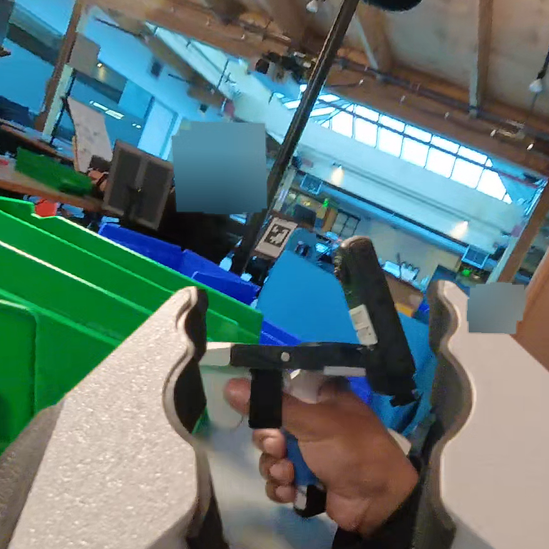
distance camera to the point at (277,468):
33.3 cm
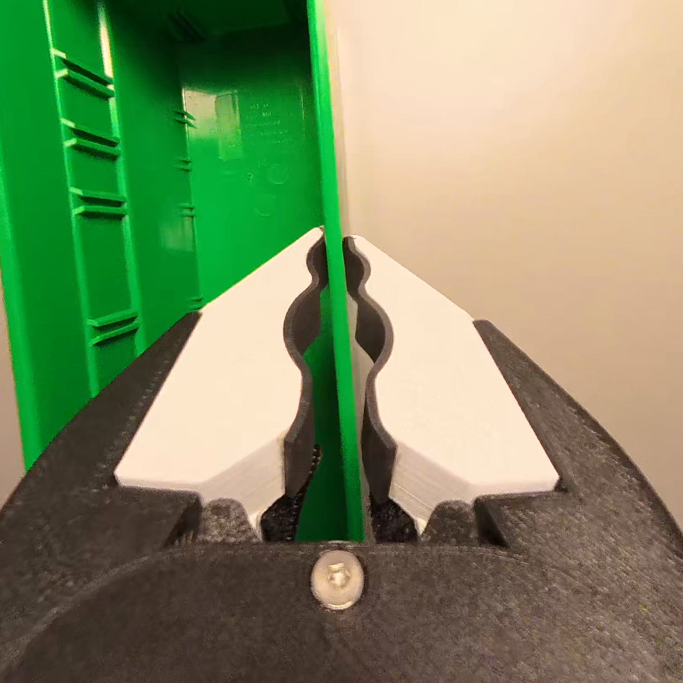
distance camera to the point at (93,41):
15.4 cm
